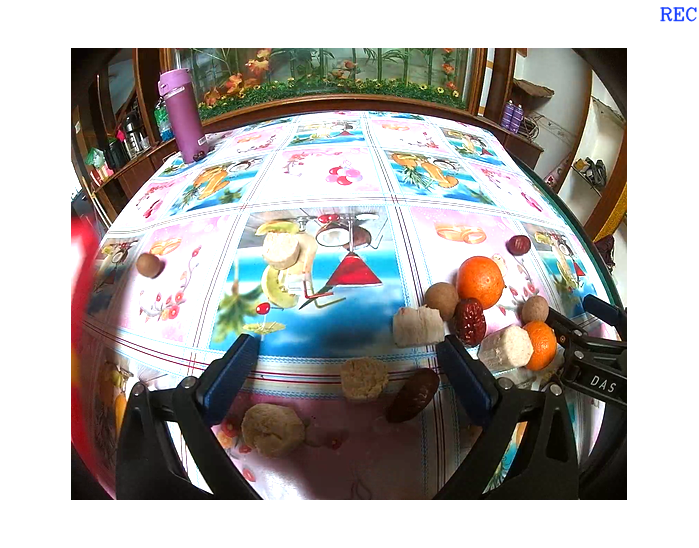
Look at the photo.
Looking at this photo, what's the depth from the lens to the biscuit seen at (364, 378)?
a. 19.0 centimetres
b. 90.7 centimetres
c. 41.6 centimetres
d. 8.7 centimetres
d
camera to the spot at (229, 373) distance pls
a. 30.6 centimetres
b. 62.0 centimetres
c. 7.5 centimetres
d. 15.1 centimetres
c
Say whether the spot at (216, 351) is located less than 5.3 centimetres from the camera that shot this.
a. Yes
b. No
b
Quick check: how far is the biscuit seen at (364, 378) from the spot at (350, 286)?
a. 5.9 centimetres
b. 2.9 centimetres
a
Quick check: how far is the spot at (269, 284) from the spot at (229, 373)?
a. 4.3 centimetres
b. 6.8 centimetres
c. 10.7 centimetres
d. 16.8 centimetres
b
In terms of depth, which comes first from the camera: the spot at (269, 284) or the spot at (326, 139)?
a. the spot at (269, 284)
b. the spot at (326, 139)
a
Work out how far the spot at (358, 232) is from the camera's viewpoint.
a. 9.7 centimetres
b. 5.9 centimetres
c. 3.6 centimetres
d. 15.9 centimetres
d
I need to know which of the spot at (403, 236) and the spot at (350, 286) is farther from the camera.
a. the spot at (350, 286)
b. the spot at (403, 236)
b
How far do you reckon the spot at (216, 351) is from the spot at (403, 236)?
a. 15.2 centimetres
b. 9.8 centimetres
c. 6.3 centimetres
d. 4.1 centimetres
a
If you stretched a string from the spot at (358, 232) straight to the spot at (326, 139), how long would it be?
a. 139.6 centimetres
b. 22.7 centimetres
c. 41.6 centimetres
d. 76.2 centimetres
b
